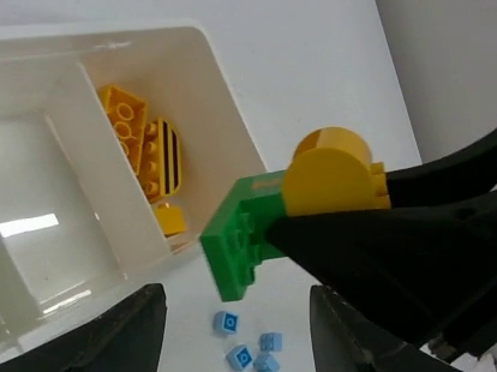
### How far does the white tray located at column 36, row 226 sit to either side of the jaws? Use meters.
Left by 0.139 m

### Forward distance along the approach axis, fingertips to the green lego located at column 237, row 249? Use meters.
Roughly 0.039 m

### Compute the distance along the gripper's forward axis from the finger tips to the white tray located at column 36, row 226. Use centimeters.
Roughly 11.8 cm

